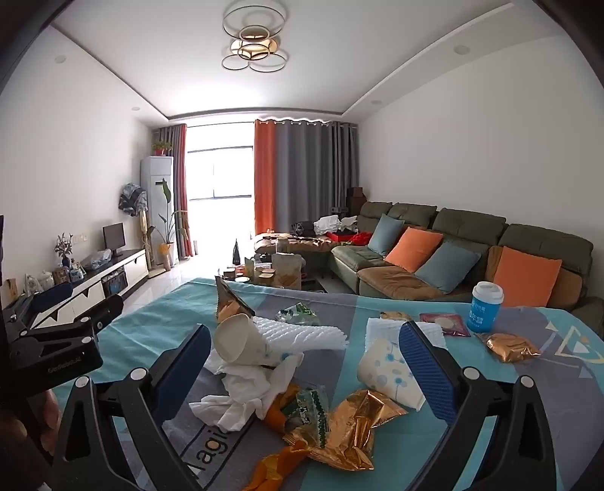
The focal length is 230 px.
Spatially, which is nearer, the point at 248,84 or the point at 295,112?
the point at 248,84

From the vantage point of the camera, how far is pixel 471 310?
1.028ft

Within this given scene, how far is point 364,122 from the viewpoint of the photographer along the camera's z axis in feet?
11.081

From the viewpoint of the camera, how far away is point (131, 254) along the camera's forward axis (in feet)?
7.292

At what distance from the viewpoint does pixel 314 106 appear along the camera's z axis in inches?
119.82

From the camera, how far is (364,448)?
129 millimetres

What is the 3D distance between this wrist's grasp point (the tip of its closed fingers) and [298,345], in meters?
0.100

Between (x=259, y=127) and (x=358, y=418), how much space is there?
4.105 m

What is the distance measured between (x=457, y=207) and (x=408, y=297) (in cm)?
118.6

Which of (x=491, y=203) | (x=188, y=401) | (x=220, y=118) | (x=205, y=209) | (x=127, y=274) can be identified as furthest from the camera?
(x=205, y=209)

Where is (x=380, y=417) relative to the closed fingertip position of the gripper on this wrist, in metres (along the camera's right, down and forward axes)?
(0.055, 0.079, 0.009)

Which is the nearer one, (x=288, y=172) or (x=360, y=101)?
(x=360, y=101)

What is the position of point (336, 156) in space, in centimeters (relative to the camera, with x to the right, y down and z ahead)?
(55.2, -184.7, 374.6)

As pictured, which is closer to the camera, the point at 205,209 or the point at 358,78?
the point at 358,78

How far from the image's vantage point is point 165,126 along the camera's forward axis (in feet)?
9.728

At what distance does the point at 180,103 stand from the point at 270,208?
226.7cm

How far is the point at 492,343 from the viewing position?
0.791ft

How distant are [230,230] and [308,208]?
56.39 inches

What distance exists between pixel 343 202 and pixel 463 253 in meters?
2.813

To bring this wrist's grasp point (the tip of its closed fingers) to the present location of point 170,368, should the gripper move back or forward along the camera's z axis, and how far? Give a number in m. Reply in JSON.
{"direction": "back", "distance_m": 0.063}

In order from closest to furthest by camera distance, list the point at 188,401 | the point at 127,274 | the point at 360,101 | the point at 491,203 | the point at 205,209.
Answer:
the point at 188,401, the point at 491,203, the point at 127,274, the point at 360,101, the point at 205,209

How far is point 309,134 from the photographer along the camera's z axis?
11.768 ft

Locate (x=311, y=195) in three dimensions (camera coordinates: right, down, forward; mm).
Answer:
(120, -1120, 3838)

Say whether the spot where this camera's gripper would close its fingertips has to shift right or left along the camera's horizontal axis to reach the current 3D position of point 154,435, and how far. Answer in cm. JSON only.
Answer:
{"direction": "left", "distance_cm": 3.8}

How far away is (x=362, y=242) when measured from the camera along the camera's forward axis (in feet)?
8.538

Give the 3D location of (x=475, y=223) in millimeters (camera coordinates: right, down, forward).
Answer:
(1327, -297, 1434)

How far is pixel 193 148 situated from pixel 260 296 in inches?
159.02
